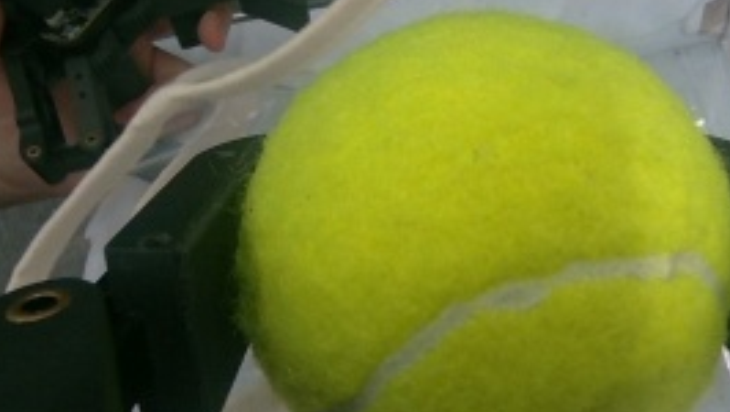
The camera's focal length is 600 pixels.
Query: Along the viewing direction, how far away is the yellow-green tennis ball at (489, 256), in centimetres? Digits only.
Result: 6.6
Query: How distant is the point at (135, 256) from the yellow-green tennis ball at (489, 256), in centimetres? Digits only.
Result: 4.2
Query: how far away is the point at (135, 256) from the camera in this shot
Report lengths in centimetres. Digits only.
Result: 7.4
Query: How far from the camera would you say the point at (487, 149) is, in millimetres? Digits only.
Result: 68
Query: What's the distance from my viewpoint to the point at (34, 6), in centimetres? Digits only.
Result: 26.7
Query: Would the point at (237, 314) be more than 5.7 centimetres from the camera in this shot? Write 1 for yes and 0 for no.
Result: 1
